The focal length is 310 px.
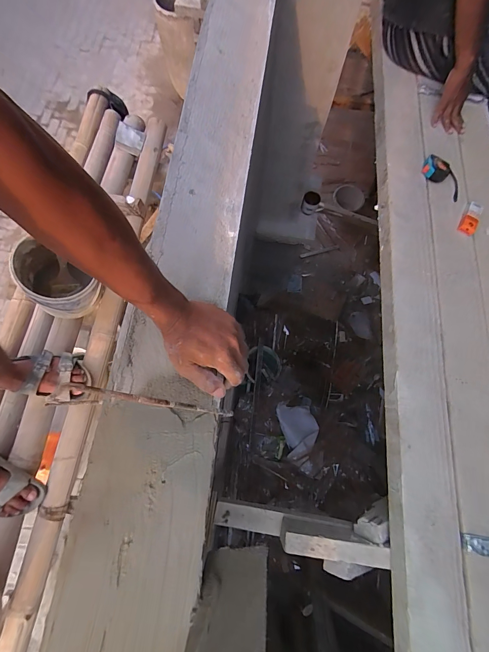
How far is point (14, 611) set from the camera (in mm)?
687

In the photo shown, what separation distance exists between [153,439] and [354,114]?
2.53m

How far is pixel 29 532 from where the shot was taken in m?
0.73

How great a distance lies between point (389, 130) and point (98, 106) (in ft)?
3.17

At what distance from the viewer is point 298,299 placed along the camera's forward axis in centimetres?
212.5

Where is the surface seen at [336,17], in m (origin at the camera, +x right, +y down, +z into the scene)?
(0.233, -0.781, 0.796)

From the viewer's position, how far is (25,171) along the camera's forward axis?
8.23 inches

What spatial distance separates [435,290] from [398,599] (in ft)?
2.15

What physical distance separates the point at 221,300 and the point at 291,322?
168.1cm

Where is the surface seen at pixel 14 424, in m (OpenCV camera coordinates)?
(-0.583, 0.251, 0.797)

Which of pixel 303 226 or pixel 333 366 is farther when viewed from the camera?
pixel 333 366

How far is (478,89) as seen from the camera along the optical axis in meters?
0.92

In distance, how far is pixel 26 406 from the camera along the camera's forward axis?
0.78m

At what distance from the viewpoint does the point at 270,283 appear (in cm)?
214.6

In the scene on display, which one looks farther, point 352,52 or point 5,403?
point 352,52

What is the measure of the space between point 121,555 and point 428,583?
0.60 meters

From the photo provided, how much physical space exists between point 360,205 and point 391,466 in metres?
1.92

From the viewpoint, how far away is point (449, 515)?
24.97 inches

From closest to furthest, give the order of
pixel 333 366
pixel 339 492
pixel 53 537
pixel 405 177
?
pixel 53 537 < pixel 405 177 < pixel 339 492 < pixel 333 366

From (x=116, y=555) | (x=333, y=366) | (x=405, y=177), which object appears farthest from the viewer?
(x=333, y=366)

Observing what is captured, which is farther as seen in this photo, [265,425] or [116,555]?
[265,425]

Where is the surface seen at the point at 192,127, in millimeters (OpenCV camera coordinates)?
(-83, -315, 500)

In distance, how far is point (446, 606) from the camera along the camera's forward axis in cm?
59.0
